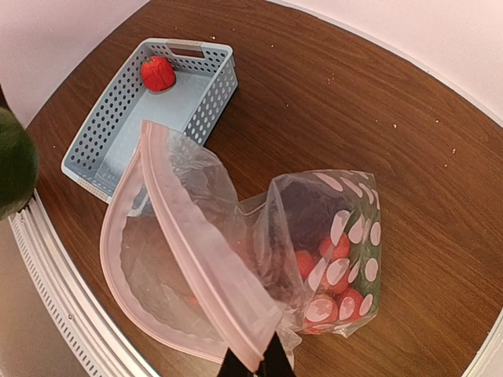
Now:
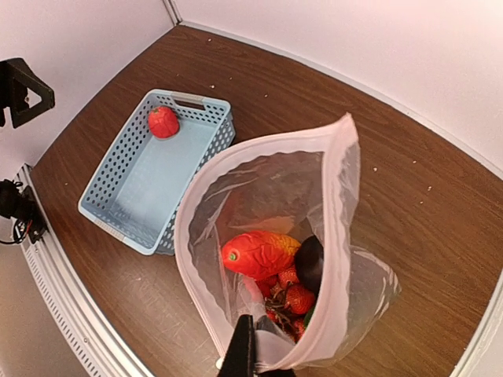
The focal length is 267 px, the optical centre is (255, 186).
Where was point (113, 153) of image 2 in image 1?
[101, 107]
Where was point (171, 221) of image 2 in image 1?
hidden
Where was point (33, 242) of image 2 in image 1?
[19, 211]
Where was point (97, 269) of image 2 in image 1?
[83, 237]
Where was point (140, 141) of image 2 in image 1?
[132, 95]
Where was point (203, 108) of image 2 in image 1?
[202, 56]
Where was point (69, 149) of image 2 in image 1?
[59, 111]
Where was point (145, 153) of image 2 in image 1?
[137, 108]
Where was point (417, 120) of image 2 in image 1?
[438, 79]
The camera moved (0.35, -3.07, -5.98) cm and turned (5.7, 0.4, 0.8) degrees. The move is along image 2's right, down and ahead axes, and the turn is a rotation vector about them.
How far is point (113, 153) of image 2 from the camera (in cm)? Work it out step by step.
In image 1: (101, 107)
Lens distortion: too large to triangulate
Estimated depth ≈ 48.3 cm
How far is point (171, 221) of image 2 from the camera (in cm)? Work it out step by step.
In image 1: hidden, so can't triangulate
Estimated depth ≈ 40.3 cm
